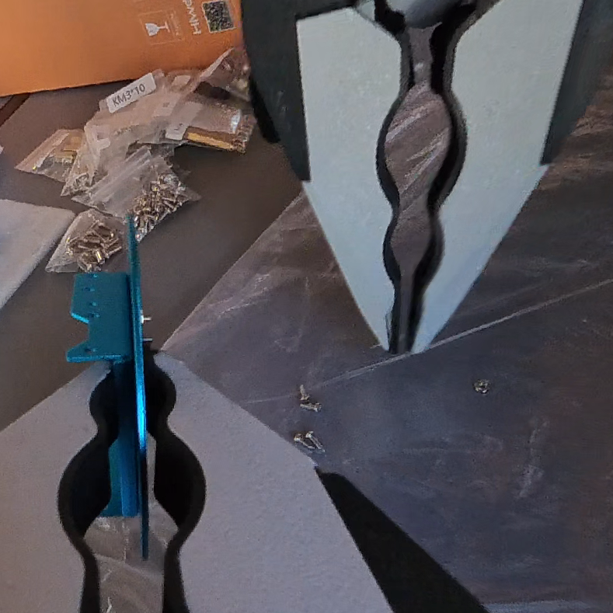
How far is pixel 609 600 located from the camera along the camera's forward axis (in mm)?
175

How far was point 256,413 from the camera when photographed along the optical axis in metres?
0.229

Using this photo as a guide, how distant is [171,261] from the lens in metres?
0.297

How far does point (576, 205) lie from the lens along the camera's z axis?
0.894ft

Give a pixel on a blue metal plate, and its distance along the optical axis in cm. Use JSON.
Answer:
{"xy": [136, 397], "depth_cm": 11.0}

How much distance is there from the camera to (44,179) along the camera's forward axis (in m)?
0.374

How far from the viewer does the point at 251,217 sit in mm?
306

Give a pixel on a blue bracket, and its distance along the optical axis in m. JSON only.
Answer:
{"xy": [100, 316], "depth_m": 0.126}

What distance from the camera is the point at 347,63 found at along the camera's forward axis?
0.597ft

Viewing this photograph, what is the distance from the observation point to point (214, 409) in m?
0.109

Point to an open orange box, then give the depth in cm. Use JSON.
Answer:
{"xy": [65, 18], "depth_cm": 40.0}
